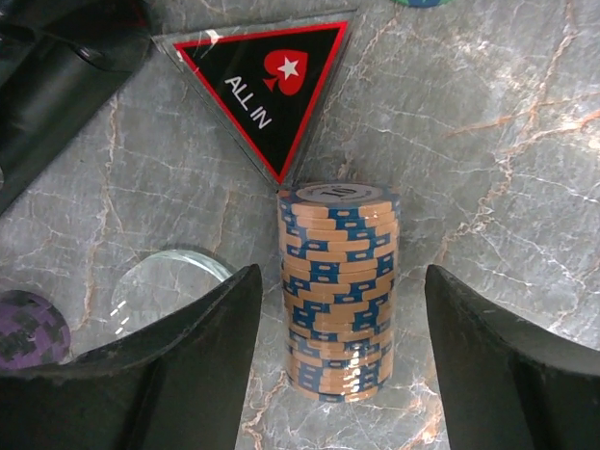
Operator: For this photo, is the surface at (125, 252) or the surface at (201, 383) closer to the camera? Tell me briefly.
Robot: The surface at (201, 383), I think.
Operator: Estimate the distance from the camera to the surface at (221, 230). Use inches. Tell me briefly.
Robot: 6.7 inches from the camera.
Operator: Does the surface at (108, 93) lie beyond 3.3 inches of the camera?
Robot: yes
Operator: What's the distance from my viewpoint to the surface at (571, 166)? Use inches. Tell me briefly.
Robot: Approximately 5.3 inches.
